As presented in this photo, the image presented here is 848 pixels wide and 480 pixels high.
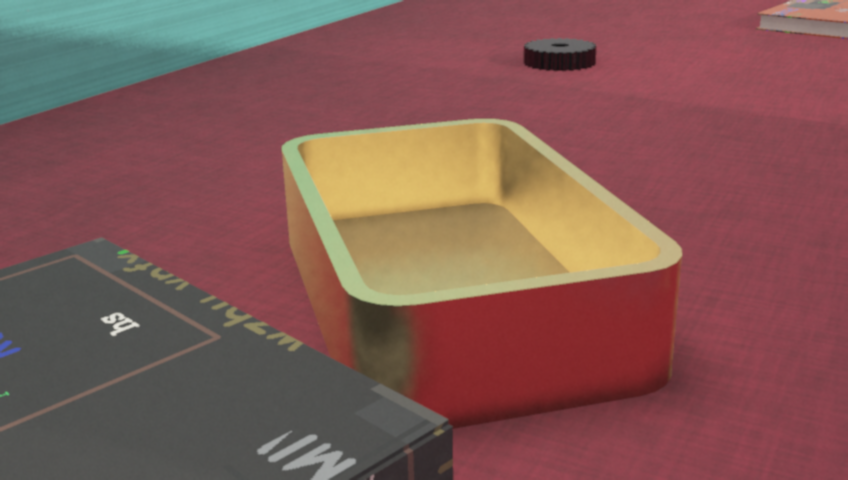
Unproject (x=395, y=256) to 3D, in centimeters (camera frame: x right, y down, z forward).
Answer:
(-0.8, 0.5, 27.7)

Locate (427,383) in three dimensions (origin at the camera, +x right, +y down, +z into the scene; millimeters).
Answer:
(1, 29, 195)

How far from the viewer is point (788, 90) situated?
0.453 metres

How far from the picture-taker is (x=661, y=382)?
0.213 metres

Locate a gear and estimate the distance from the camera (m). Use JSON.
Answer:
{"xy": [559, 54], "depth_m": 0.497}

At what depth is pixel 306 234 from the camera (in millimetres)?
248

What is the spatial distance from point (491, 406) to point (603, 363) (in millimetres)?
26

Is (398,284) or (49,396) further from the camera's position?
(398,284)

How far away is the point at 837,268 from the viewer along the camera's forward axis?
0.270 m

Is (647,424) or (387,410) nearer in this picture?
(387,410)

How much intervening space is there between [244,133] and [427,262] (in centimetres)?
16.4

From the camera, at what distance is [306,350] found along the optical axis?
195 millimetres

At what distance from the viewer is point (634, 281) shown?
199 millimetres

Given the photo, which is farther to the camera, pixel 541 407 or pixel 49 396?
pixel 541 407

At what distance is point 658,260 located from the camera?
0.204m

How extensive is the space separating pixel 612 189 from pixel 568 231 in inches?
3.06

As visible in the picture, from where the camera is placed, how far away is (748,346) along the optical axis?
230 mm

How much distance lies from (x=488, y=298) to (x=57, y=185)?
21.9 centimetres
